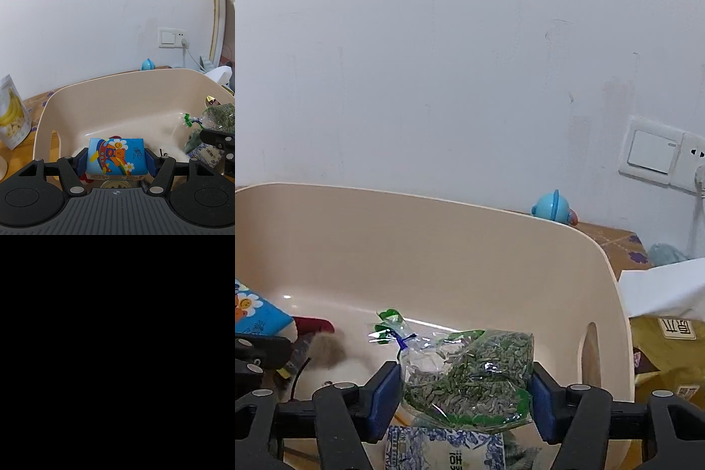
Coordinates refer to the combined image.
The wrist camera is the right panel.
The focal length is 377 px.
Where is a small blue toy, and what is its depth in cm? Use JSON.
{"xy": [550, 207], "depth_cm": 44.1}
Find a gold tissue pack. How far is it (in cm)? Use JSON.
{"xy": [683, 353], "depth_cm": 23.7}
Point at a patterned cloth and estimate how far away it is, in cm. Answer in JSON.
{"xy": [618, 238], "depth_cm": 51.7}
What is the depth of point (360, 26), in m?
0.413
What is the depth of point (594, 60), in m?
0.413
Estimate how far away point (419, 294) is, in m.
0.317
